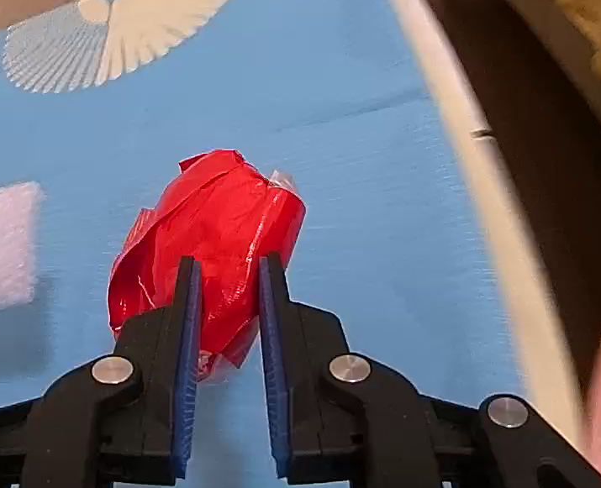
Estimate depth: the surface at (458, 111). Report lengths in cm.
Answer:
About 27.3 cm from the camera.
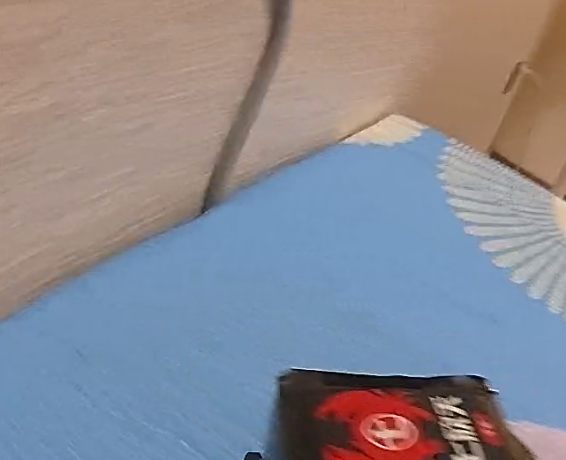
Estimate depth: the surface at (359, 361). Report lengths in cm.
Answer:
About 21.6 cm from the camera.
